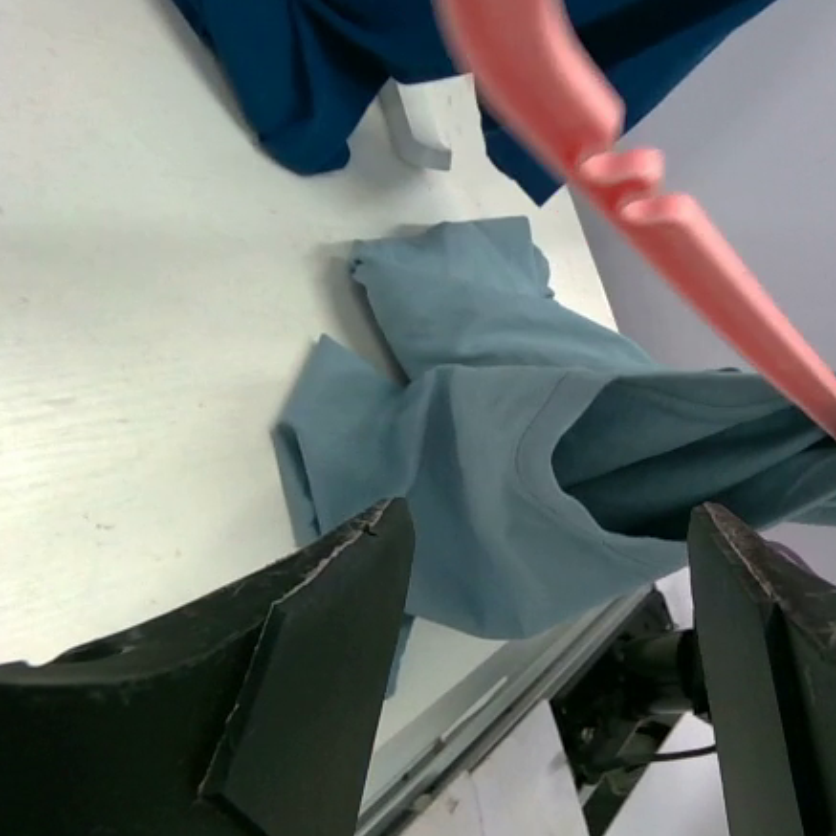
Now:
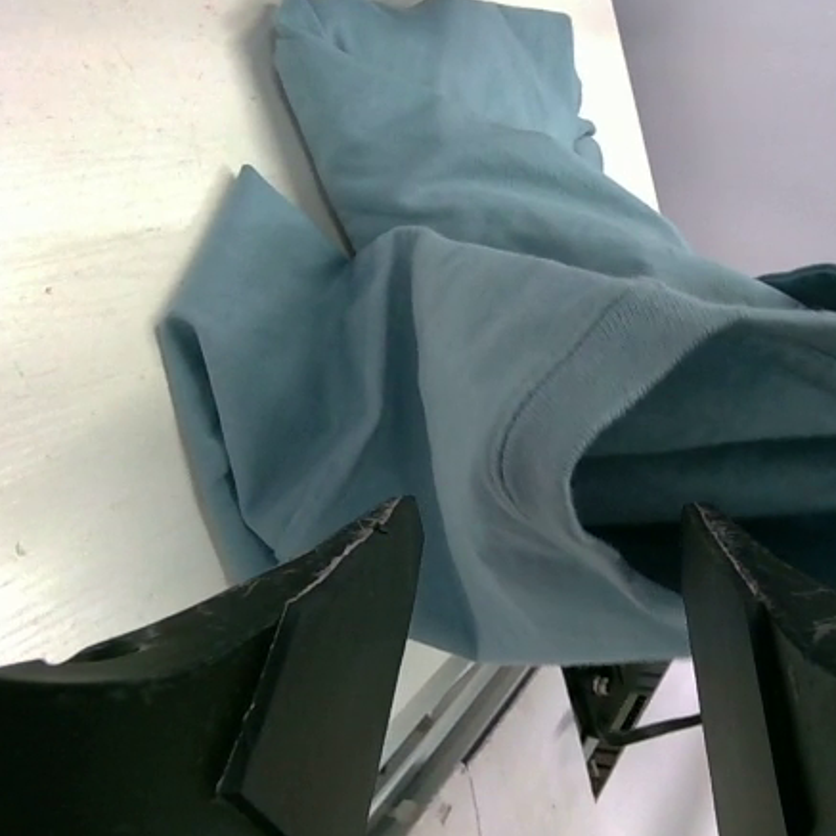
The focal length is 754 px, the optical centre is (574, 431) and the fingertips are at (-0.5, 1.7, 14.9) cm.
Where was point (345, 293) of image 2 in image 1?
[397, 407]
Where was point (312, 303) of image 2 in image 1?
[374, 414]
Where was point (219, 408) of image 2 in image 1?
[309, 478]
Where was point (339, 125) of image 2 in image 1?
[410, 309]
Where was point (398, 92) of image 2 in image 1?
[440, 285]
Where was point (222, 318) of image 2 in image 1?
[310, 424]
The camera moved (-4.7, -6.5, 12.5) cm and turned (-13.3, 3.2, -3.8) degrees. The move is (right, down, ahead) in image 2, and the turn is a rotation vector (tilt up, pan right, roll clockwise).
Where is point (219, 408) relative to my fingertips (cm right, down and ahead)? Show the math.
In image 1: (309, 478)
Lens distortion: small
Without the rotation = (309, 478) rotated by (13.3, -3.2, 3.8) degrees = (259, 281)
Shift in y = 281 - 408 = -127 px
Pixels from centre = 281 - 431 = -150 px
Depth = (focal length * move down - pixels from centre * move ahead) / shift = (754 * (-6.5) - (-150) * 12.5) / (-127) = (-4901 - (-1875)) / (-127) = -3026 / (-127) = 23.8 cm
Right of the camera = (x - centre x) * depth / focal length = (219 - 574) * 23.8 / 754 = -11.2 cm
Down from the camera = (y - centre y) * depth / focal length = (408 - 431) * 23.8 / 754 = -0.7 cm
Offset = (right, down, depth) - fingertips = (-11.2, -0.7, 23.8) - (-0.5, 1.7, 14.9) = (-10.7, -2.4, 8.9) cm
Would closing now pinch that exact spot? no
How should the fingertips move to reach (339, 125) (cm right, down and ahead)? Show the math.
In image 1: (410, 309)
Lens distortion: too large to triangulate
Estimated depth: about 28.7 cm
Right of the camera: about -9.0 cm
Down from the camera: about -11.8 cm
Offset = (right, down, depth) - fingertips = (-9.0, -11.8, 28.7) - (-0.5, 1.7, 14.9) = (-8.5, -13.5, 13.8) cm
Would closing now pinch that exact spot? no
